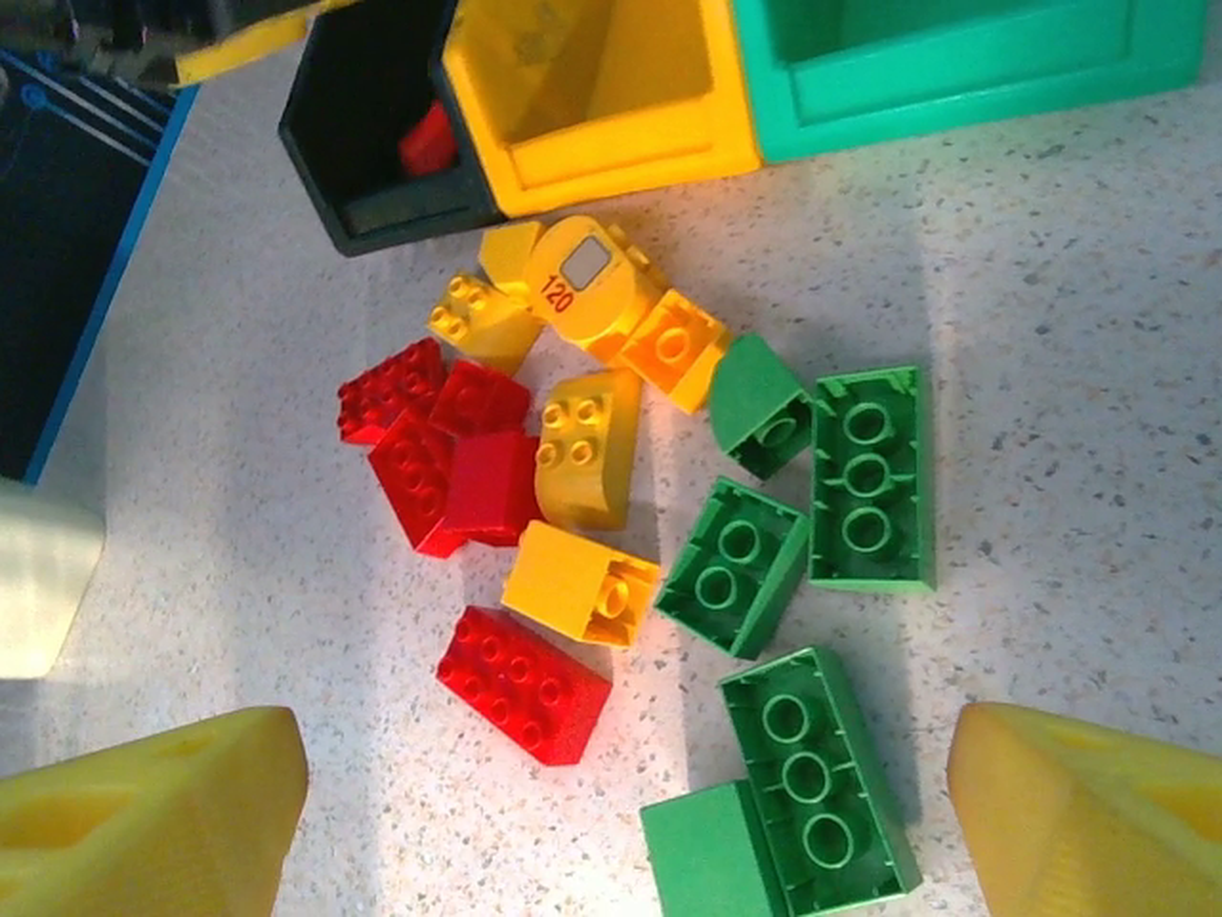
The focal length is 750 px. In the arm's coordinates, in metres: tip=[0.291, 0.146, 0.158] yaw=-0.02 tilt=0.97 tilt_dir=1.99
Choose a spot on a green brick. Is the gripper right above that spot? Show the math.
Green brick: at (833, 826)
Where the gripper would land: (904, 755)
Offset right in the image: about -0.019 m
Offset up in the image: about -0.018 m
Image right, in the arm's axes = (cos(yaw), sin(yaw)) = (cos(-0.02), sin(-0.02)) = (1.000, -0.020)
Image up, in the arm's axes = (-sin(yaw), cos(yaw)) = (0.020, 1.000)
Move = offset right * image right + offset up * image up = -0.019 * (1.000, -0.020) + (-0.018) * (0.020, 1.000) = (-0.019, -0.018) m
Target = tip + move = (0.291, 0.146) + (-0.019, -0.018) = (0.272, 0.128) m
Length of the move = sqrt((-0.019)^2 + (-0.018)^2) = 0.026 m
Lined up (within 0.02 m)? 0.026 >= 0.02, so no
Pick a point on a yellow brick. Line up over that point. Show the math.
Yellow brick: at (569, 583)
Where the gripper would land: (904, 755)
Offset right in the image: about -0.093 m
Offset up in the image: about 0.054 m
Image right, in the arm's axes = (cos(yaw), sin(yaw)) = (cos(-0.02), sin(-0.02)) = (1.000, -0.020)
Image up, in the arm's axes = (-sin(yaw), cos(yaw)) = (0.020, 1.000)
Move = offset right * image right + offset up * image up = -0.093 * (1.000, -0.020) + 0.054 * (0.020, 1.000) = (-0.092, 0.056) m
Target = tip + move = (0.291, 0.146) + (-0.092, 0.056) = (0.199, 0.202) m
Length of the move = sqrt((-0.092)^2 + 0.056^2) = 0.108 m
Lined up before the move (within 0.02 m)? 0.108 >= 0.02, so no
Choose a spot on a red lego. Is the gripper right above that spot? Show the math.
Red lego: at (520, 682)
Where the gripper would land: (904, 755)
Offset right in the image: about -0.121 m
Offset up in the image: about 0.025 m
Image right, in the arm's axes = (cos(yaw), sin(yaw)) = (cos(-0.02), sin(-0.02)) = (1.000, -0.020)
Image up, in the arm's axes = (-sin(yaw), cos(yaw)) = (0.020, 1.000)
Move = offset right * image right + offset up * image up = -0.121 * (1.000, -0.020) + 0.025 * (0.020, 1.000) = (-0.120, 0.027) m
Target = tip + move = (0.291, 0.146) + (-0.120, 0.027) = (0.171, 0.173) m
Length of the move = sqrt((-0.120)^2 + 0.027^2) = 0.123 m
Lined up (within 0.02 m)? 0.123 >= 0.02, so no
